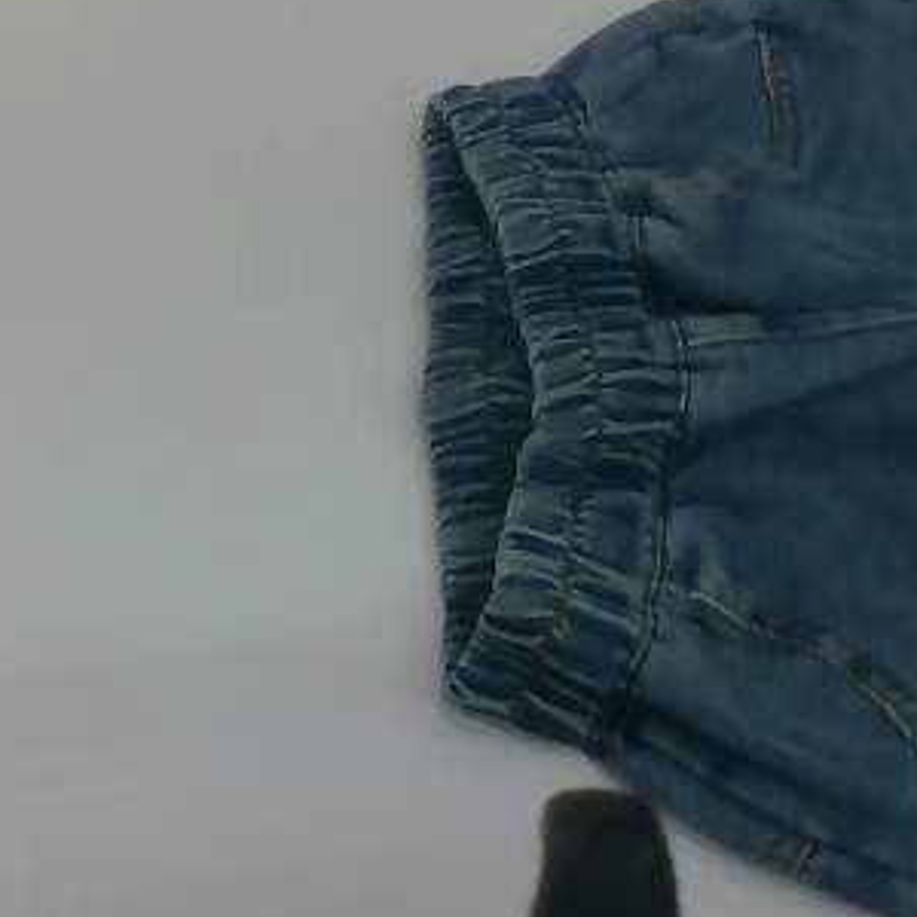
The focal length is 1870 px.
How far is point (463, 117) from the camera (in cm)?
57.6
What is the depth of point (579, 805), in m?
0.45
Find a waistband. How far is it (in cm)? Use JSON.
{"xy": [551, 371], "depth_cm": 51.5}
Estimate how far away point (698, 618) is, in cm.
48.1
